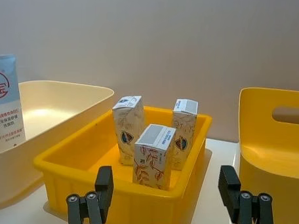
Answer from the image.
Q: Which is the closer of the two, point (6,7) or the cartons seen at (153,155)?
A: The cartons seen at (153,155)
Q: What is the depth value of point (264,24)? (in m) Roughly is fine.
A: 0.43m
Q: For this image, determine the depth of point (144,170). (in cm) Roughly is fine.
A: 28cm
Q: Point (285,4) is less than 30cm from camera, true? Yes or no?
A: No
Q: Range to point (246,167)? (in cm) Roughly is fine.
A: 22cm
